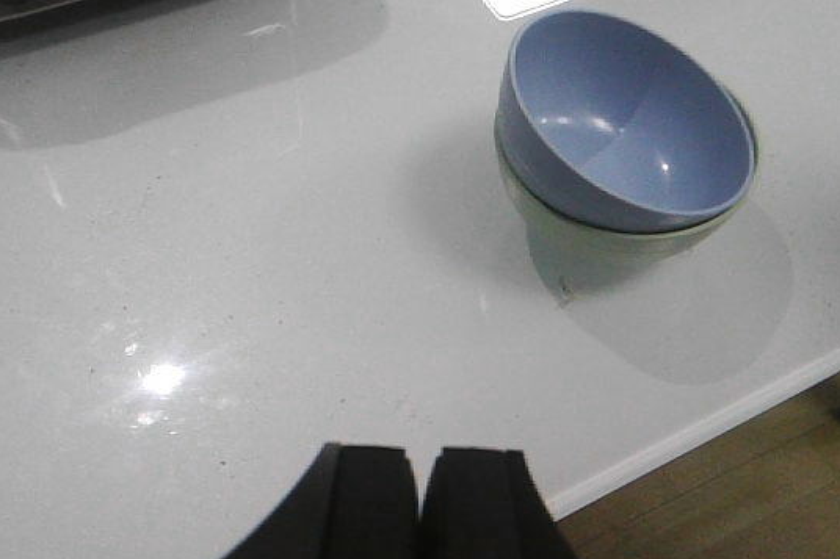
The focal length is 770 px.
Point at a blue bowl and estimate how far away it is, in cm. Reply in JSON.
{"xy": [616, 129], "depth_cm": 44.5}
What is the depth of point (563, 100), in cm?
43.2
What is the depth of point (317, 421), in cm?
37.1
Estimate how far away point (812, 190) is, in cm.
44.5
